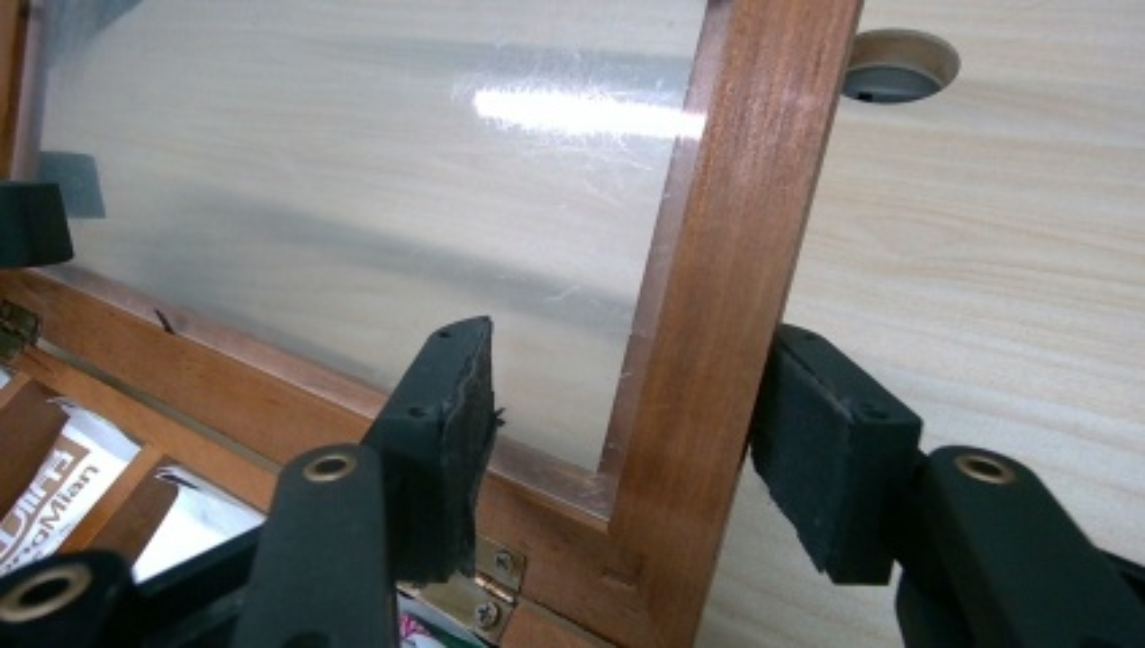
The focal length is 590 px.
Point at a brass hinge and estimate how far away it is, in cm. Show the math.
Position in the image: (473, 600)
Endpoints: (448, 615), (492, 541)
Span in pixels = √((492 - 448)² + (615 - 541)²) = 86 px
Physical span ≈ 1.3 cm
Depth = focal length × physical span / span in pixels = 590 × 1.3 / 86 = 8.9 cm
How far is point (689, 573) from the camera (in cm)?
7.9
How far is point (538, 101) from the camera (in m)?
0.273
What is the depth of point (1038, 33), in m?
0.226
